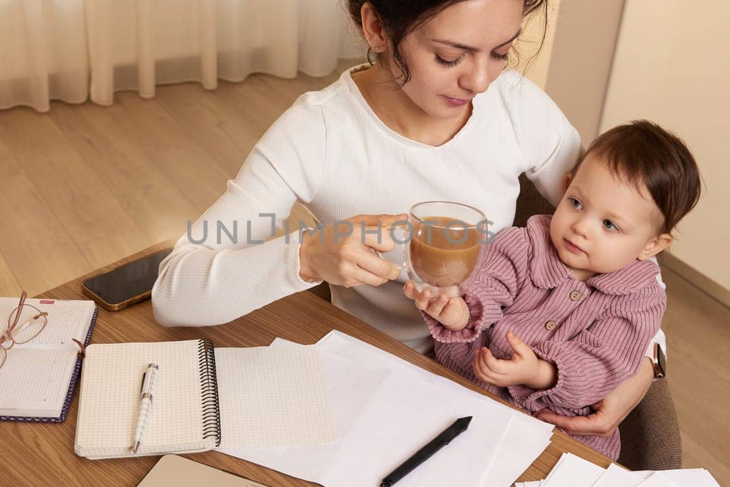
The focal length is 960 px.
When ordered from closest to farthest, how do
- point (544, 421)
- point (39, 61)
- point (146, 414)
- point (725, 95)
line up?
point (146, 414)
point (544, 421)
point (725, 95)
point (39, 61)

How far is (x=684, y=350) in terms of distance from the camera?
106 inches

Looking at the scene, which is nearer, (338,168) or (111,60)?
(338,168)

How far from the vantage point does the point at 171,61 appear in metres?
3.96

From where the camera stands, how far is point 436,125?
1.55 metres

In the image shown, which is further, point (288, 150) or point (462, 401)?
point (288, 150)

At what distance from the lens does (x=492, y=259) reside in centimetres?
151

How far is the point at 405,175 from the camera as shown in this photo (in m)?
1.54

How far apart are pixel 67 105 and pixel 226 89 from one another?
2.13 ft

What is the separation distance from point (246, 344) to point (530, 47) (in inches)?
80.4

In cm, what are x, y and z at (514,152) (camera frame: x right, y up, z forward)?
(25, 15, 160)

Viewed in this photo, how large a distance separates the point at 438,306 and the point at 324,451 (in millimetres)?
290

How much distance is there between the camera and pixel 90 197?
3175 mm

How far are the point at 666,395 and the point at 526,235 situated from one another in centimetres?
32

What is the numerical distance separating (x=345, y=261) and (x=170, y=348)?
260 millimetres

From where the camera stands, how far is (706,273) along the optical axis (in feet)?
9.43

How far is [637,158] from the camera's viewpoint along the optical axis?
1441 millimetres

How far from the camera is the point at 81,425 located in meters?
1.11

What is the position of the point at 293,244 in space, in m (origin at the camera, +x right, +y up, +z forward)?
(-0.09, 0.00, 1.27)

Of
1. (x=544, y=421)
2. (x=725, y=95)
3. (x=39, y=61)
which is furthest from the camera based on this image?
(x=39, y=61)

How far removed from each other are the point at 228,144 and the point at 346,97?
210cm

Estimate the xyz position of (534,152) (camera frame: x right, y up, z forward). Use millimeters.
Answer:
(283, 153, 1619)
